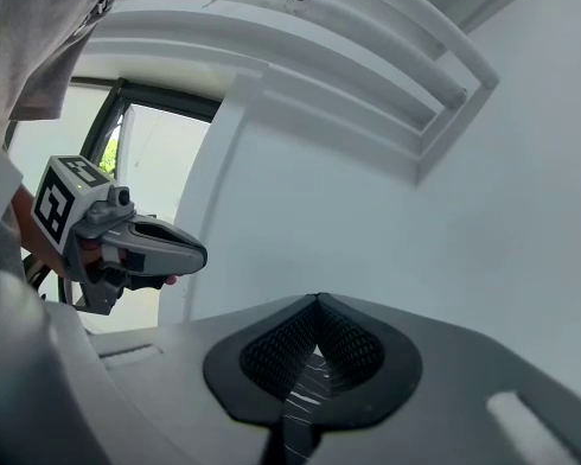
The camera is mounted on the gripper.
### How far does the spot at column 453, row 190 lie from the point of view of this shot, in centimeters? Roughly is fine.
The camera is 55 cm from the spot at column 453, row 190.

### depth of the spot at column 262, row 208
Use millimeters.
Estimated at 680 mm.

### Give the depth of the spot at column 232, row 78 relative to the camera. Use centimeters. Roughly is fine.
60 cm from the camera.

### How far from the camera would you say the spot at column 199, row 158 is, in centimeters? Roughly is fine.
It's 60 cm away.

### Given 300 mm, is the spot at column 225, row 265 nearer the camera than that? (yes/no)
No.

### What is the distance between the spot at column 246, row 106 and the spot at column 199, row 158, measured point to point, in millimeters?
270 mm or so.

